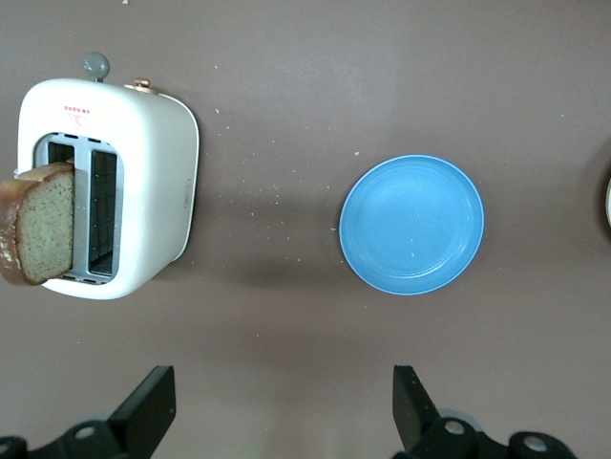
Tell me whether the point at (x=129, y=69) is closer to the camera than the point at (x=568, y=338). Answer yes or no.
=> yes
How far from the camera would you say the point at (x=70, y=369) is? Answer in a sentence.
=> Along the camera's viewing axis, the point at (x=70, y=369) is 60.1 centimetres out.
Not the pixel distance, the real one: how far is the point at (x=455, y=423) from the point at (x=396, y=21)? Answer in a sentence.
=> The point at (x=455, y=423) and the point at (x=396, y=21) are 48.7 centimetres apart.
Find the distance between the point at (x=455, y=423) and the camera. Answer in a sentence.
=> Measured from the camera, the point at (x=455, y=423) is 10.4 centimetres away.
